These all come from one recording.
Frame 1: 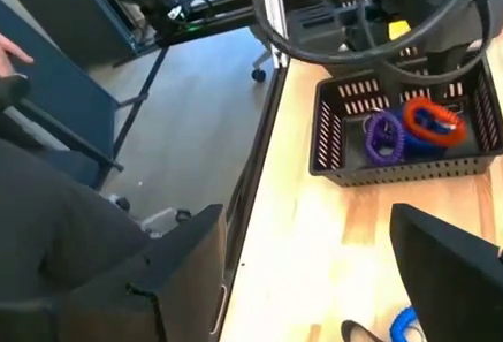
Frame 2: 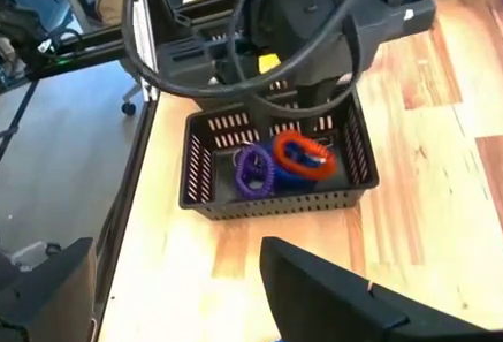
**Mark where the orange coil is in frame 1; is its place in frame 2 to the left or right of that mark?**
left

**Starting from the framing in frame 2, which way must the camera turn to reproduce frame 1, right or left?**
left

